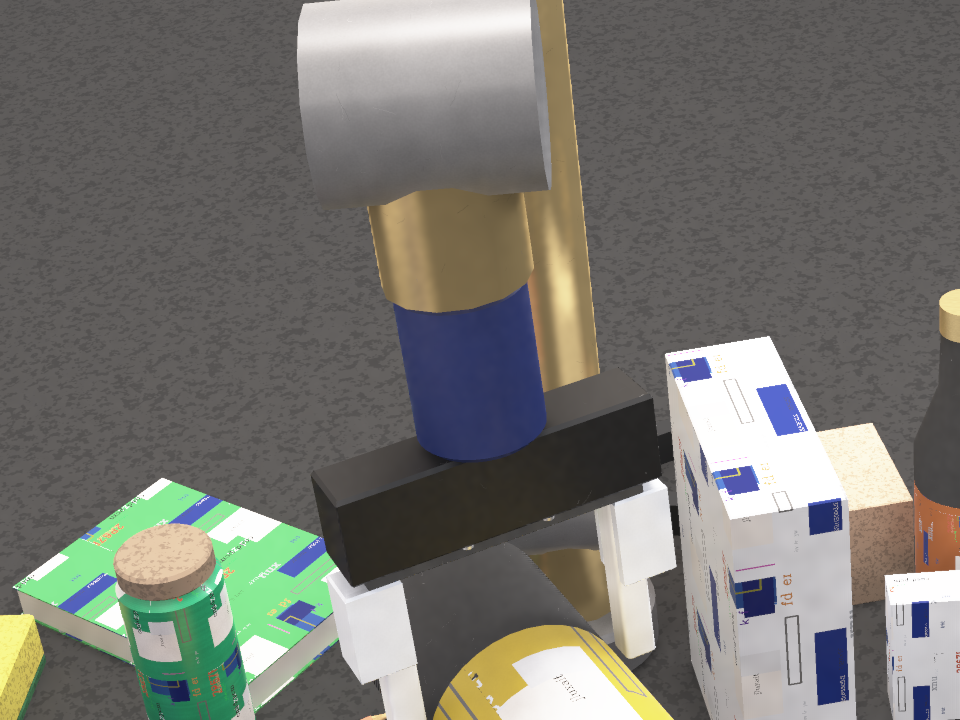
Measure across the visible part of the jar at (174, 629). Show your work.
Physical size ≈ 5.9 cm
Opposite edges: (128, 640), (232, 616)
Size in pixels = √((232 − 128)² + (640 − 616)²) = 107 px
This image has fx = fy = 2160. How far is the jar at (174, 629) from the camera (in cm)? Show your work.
Distance from the camera = focal length × physical size ÷ size in pixels = 2160 × 5.9 ÷ 107 = 119.1 cm
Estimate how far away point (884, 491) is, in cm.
130.0
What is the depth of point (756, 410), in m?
1.126
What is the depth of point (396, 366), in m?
1.633
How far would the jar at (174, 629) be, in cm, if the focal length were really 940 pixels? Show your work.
Distance from the camera = focal length × physical size ÷ size in pixels = 940 × 5.9 ÷ 107 = 51.8 cm
